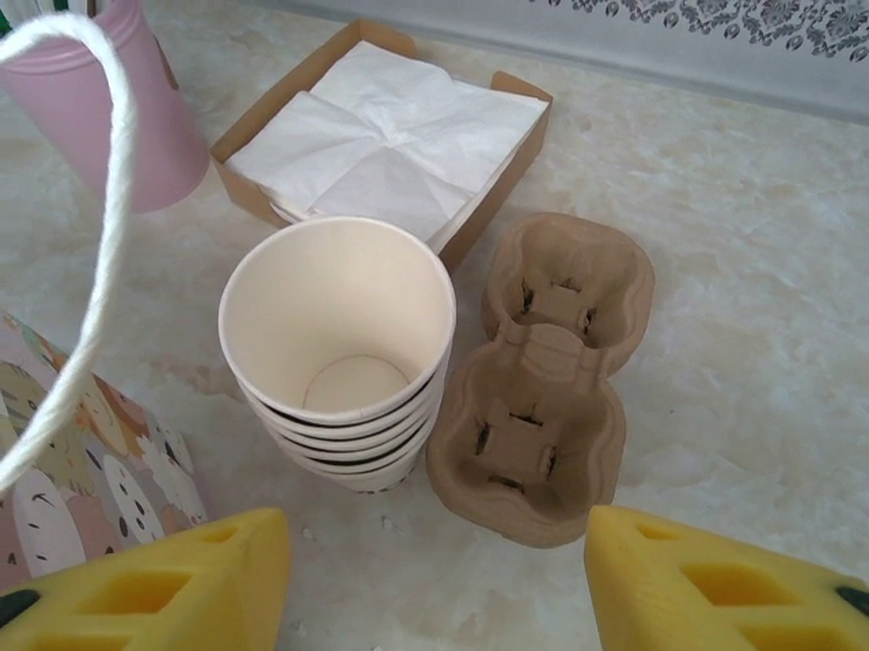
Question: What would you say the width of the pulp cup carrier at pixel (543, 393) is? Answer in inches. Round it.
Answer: Just about 4 in.

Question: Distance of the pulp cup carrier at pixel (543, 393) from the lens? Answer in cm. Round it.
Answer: Its depth is about 33 cm.

